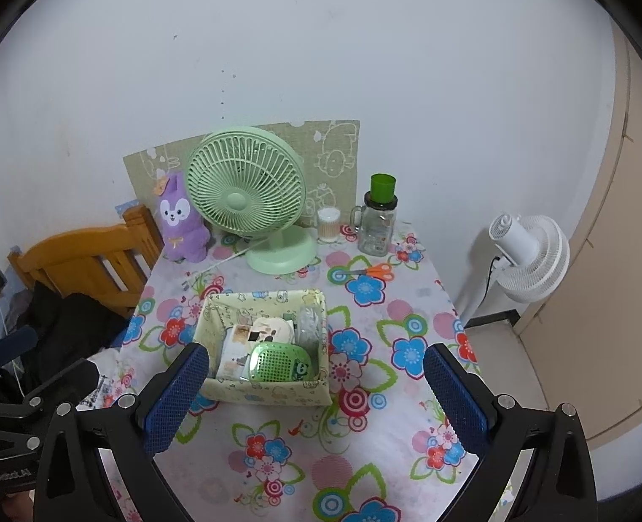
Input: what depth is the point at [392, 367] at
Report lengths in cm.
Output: 40.0 centimetres
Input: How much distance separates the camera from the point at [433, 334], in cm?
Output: 44.3 centimetres
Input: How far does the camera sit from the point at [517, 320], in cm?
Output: 116.8 centimetres
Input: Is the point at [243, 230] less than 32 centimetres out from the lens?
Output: nope
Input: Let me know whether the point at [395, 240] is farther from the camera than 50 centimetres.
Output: yep
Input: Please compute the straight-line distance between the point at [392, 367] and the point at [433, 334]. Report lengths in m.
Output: 0.110 metres
